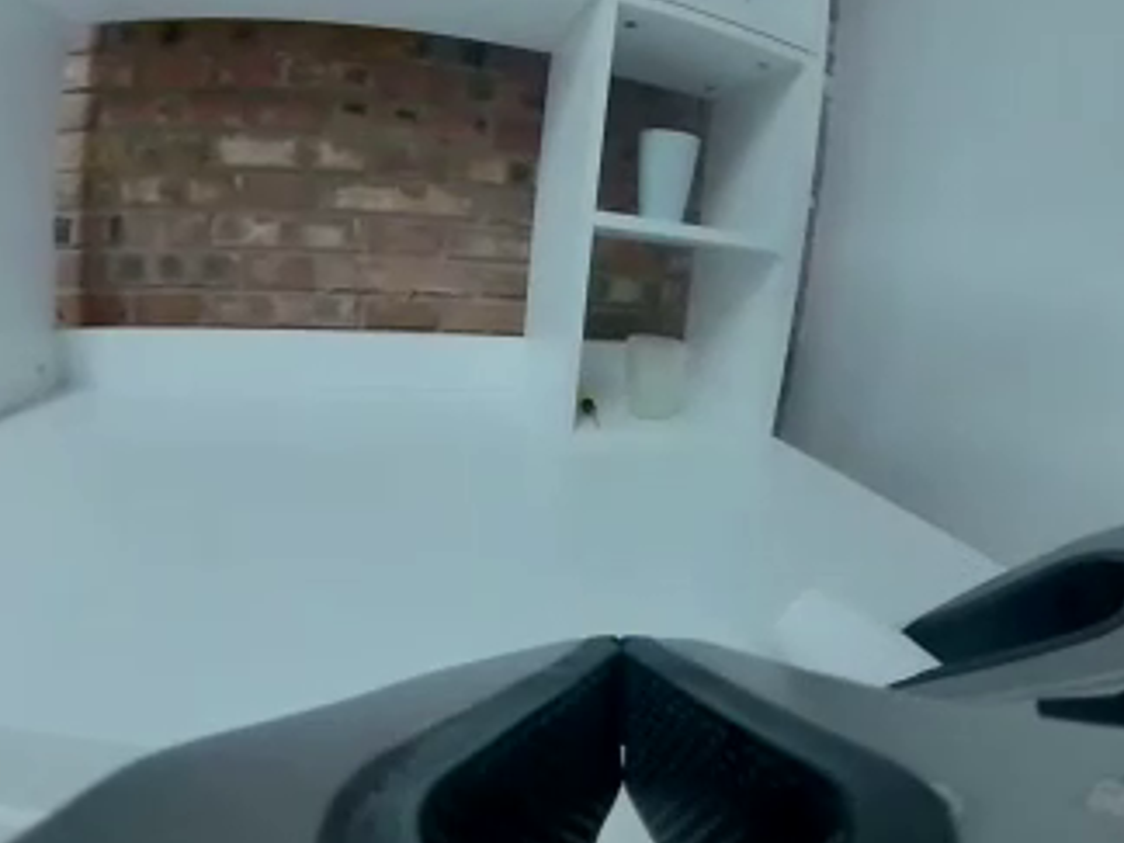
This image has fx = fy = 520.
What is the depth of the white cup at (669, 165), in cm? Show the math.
Actual size ≈ 11.6 cm
Edges: (669, 130), (669, 220)
Apparent size = 220 − 130 = 90 px
Distance from the camera = focal length × actual size / apparent size = 520 × 11.6 / 90 = 67.0 cm
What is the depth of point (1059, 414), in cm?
64.7
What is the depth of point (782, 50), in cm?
56.6
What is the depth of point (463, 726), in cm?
6.9
